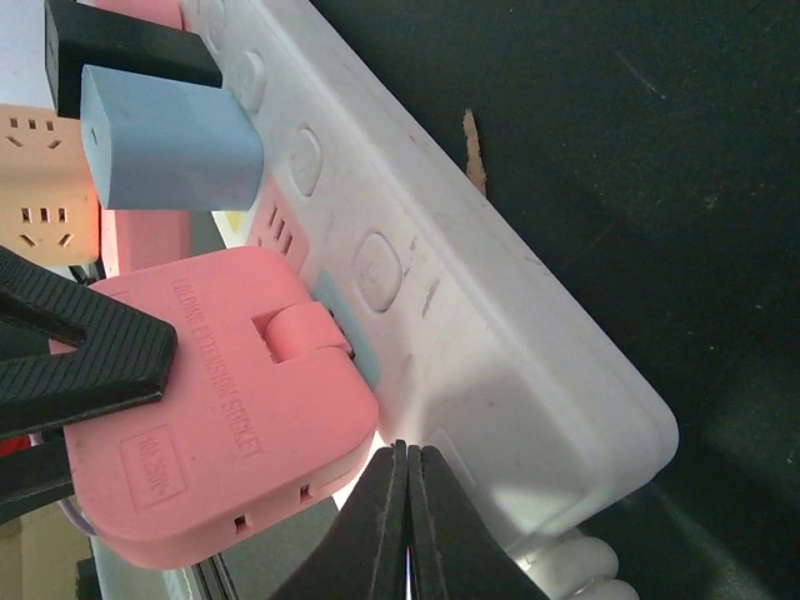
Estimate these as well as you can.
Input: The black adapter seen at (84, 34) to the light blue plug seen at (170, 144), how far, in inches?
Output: About 1.9 in, straight-line.
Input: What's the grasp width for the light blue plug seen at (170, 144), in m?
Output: 0.052 m, roughly.
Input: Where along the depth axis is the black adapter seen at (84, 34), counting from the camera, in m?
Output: Approximately 0.142 m.
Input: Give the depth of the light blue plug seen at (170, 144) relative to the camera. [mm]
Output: The camera is 134 mm from the light blue plug seen at (170, 144).
